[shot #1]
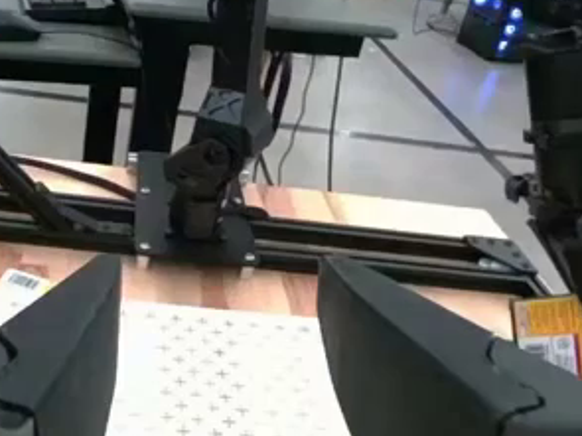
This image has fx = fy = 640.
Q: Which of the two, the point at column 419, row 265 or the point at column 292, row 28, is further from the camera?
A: point at column 292, row 28
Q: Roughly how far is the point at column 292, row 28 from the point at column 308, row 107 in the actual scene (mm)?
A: 2605
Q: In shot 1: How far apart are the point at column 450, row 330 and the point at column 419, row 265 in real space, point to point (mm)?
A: 682
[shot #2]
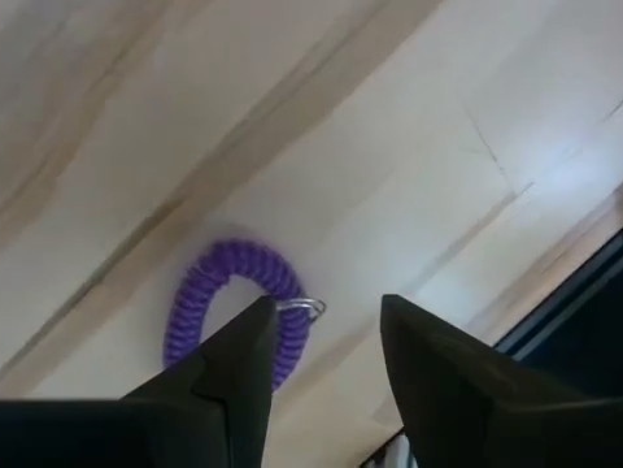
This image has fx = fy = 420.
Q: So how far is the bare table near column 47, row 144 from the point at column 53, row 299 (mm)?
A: 43
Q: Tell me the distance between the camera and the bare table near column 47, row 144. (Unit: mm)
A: 96
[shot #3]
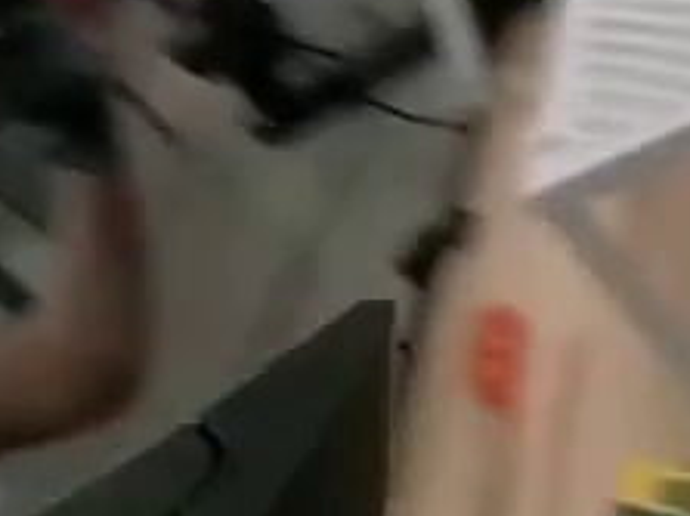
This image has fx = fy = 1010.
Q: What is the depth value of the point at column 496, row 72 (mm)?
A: 733
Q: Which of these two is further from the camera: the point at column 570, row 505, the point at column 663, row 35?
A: point at column 570, row 505
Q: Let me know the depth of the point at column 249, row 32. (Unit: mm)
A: 933
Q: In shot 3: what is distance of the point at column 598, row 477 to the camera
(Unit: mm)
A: 412
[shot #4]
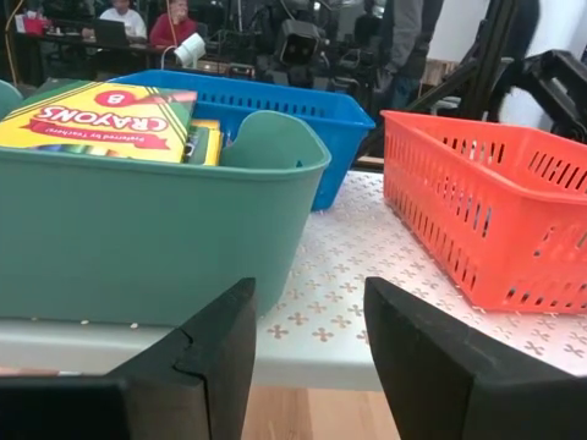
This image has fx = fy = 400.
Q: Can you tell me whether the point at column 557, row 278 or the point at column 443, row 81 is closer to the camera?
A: point at column 557, row 278
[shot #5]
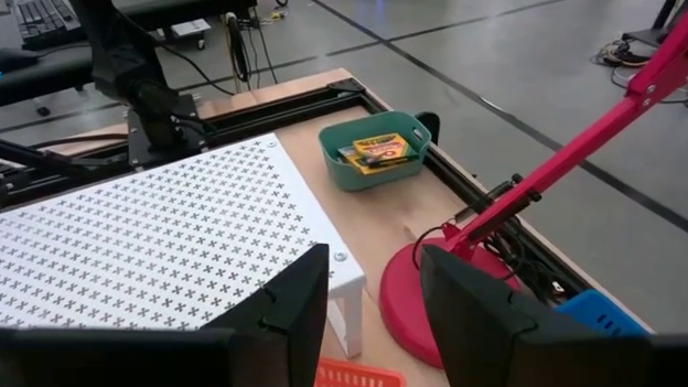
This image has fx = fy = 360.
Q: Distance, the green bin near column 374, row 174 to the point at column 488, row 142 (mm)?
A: 1836
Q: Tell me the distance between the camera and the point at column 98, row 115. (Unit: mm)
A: 2597
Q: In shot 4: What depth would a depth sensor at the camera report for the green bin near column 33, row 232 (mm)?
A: 123
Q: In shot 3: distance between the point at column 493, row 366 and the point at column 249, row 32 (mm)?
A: 528
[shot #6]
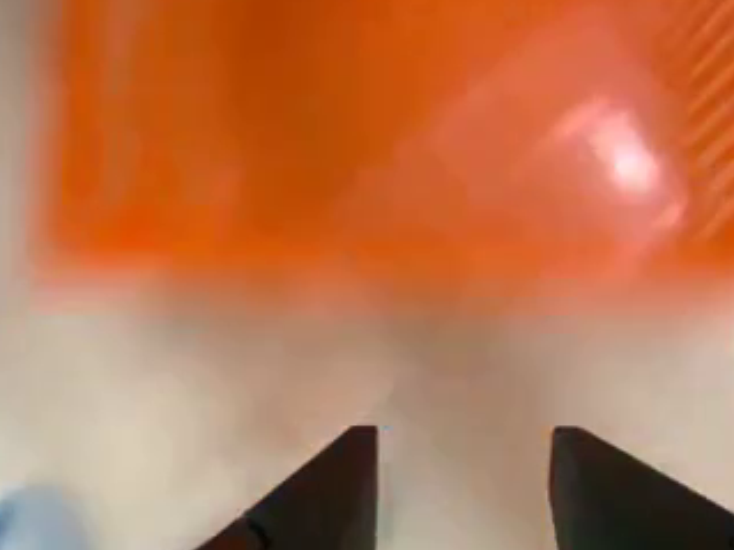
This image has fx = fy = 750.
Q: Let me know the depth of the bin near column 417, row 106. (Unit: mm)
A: 207
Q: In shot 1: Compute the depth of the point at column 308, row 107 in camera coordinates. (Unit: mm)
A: 3645
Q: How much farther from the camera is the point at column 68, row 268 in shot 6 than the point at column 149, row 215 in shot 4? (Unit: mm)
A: 106
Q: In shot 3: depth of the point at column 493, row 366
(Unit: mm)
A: 505
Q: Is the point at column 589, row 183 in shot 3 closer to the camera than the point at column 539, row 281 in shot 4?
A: no
